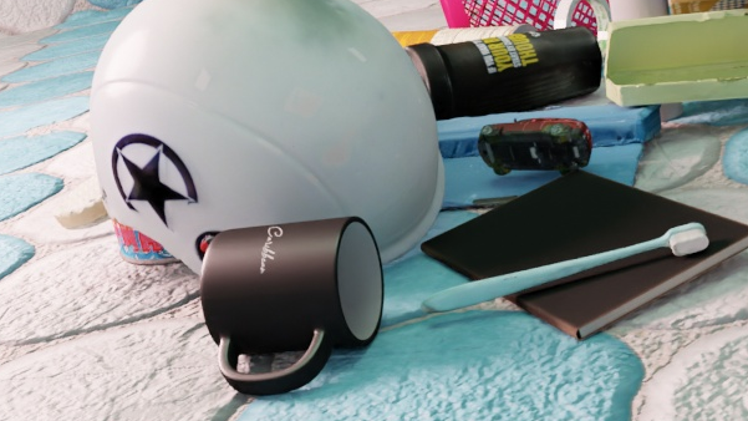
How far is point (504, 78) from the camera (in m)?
1.087
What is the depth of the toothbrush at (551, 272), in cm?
69.7
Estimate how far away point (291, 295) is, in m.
0.647
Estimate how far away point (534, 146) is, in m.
0.877
